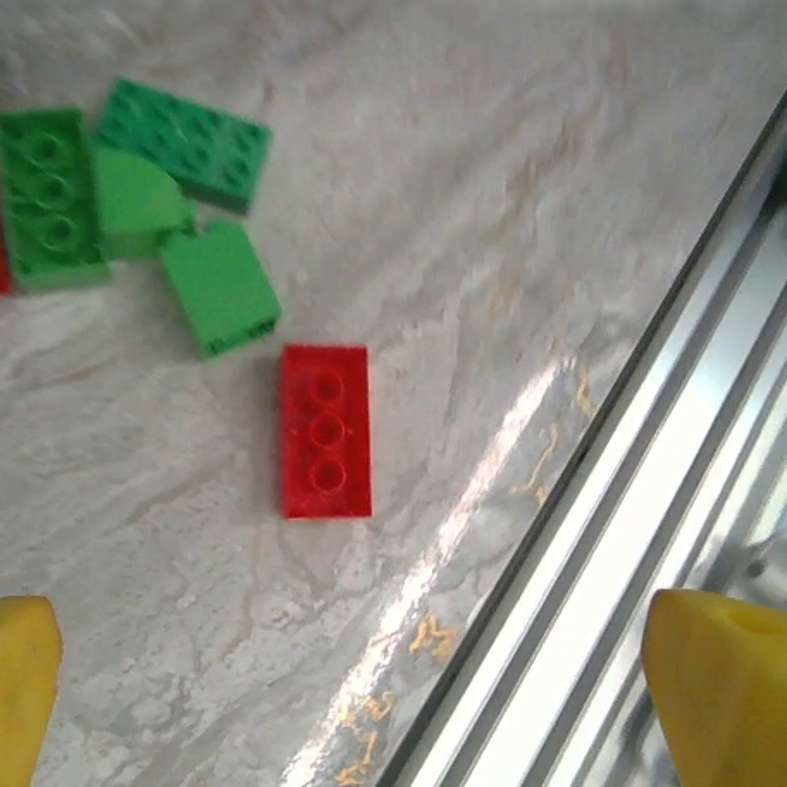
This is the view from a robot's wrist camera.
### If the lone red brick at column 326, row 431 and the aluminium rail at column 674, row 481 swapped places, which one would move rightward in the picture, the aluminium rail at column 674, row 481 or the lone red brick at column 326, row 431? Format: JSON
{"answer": "the lone red brick"}

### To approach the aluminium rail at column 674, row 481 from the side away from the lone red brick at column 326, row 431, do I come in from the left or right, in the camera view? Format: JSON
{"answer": "right"}

